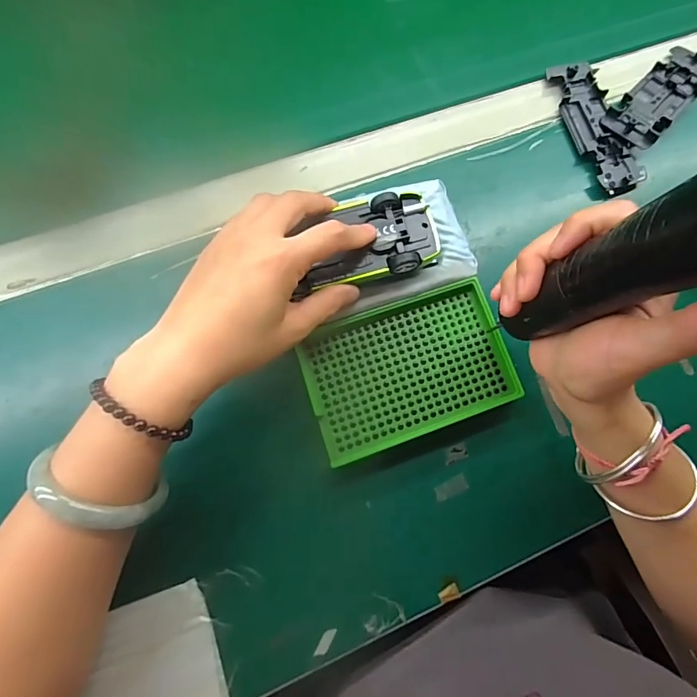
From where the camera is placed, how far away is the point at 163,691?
306mm

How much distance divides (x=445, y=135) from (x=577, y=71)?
13.8 cm

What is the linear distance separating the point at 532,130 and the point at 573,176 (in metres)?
0.05

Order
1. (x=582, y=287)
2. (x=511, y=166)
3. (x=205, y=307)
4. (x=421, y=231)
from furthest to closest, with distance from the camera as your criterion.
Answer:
(x=511, y=166) → (x=421, y=231) → (x=205, y=307) → (x=582, y=287)

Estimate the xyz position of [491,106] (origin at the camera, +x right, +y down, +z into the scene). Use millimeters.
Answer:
(125, -212, 358)

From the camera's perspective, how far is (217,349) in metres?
0.24

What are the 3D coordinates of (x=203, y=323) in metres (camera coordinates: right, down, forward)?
(-0.073, -0.015, 0.237)

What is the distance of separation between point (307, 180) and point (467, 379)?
19.9cm

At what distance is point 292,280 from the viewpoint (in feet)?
0.81

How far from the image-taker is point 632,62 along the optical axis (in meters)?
0.36

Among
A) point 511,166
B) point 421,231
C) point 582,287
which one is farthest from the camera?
point 511,166

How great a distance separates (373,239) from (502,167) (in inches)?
6.03

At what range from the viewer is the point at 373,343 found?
1.045ft

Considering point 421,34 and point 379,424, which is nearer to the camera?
point 379,424

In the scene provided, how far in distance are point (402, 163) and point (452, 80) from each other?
9.9cm

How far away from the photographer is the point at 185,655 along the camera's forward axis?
0.31 meters

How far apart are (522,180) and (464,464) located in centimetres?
23.5

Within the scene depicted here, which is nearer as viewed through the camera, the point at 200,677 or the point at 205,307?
the point at 205,307

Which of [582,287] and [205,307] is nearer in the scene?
[582,287]

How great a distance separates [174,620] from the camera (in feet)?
1.02

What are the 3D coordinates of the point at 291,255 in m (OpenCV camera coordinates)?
(-0.030, -0.051, 0.240)

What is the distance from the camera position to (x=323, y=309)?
0.28 meters

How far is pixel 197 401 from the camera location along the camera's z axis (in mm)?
244
